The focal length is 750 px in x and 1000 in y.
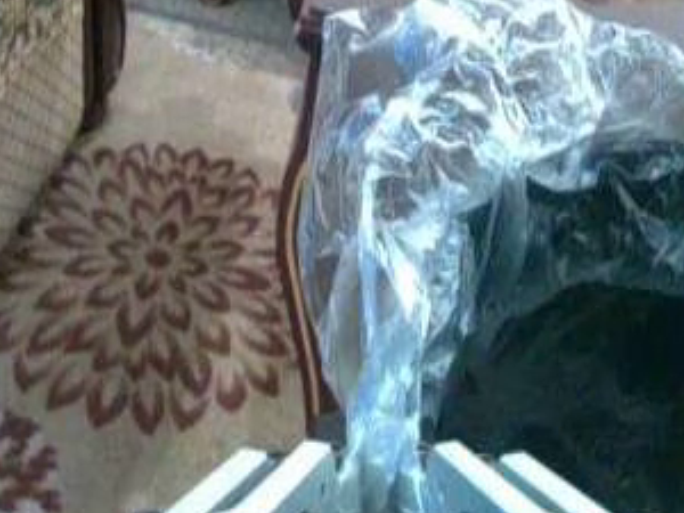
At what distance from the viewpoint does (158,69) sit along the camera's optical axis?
1.65 metres

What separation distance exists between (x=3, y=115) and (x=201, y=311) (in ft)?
1.18

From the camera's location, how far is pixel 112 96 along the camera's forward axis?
60.05 inches

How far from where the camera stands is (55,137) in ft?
3.90

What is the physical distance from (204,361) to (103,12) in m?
0.54

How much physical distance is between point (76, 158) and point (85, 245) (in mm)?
204

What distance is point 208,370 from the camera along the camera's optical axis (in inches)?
42.17

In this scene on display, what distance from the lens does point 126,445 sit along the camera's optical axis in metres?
0.96

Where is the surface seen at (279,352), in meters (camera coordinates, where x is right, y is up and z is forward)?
(-0.094, -0.104, 1.118)

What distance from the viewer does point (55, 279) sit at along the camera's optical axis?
1135 mm

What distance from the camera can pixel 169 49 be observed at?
173.1cm

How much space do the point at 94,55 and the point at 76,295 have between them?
374 mm

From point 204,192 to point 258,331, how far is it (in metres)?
0.31

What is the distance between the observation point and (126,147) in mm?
1416

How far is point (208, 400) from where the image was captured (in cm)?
103.3

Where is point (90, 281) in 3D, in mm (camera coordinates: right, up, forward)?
(-392, -26, 1145)

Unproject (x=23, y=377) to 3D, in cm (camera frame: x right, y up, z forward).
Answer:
(-42.9, -12.0, 99.6)
